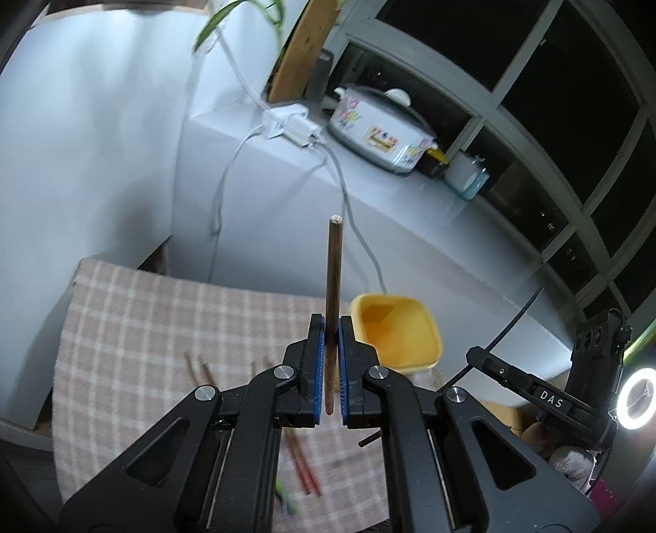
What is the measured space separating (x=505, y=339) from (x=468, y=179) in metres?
0.586

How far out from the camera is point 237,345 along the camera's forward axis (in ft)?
1.125

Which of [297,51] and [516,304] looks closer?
[516,304]

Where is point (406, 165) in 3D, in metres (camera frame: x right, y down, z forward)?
(0.190, -0.234, 0.581)

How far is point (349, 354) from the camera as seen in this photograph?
3.41 inches

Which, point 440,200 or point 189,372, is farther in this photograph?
point 440,200

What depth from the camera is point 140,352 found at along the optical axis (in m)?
0.256

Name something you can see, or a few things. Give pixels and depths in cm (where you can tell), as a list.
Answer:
- power strip (283, 121): 41.5 cm
- floral rice cooker (377, 127): 49.8 cm
- brown wooden chopstick (333, 279)
- yellow plastic bin (395, 328): 40.5 cm
- checked cloth (135, 328): 27.2 cm

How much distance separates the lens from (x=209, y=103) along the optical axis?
15.46 inches

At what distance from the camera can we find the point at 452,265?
0.443m

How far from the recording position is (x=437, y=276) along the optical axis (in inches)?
18.39

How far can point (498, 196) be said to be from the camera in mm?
1050

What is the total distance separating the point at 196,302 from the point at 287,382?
34.6 centimetres

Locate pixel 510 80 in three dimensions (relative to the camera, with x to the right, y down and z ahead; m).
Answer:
(0.782, -0.773, 0.667)

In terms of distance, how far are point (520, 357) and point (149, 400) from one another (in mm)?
915

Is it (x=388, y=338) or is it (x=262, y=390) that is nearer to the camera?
(x=262, y=390)

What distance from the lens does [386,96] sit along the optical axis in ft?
1.677

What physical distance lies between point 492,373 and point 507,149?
1183 mm
